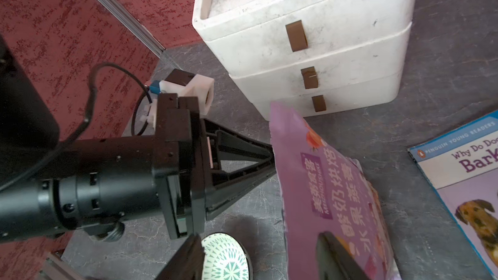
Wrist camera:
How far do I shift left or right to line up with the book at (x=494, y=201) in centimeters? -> Compared with the fingertips, the book at (x=494, y=201) sits off to the side by 30.1 centimetres to the right.
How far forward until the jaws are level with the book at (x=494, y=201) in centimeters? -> Along where the gripper points, the separation between its tips and the book at (x=494, y=201) is 13.8 centimetres.
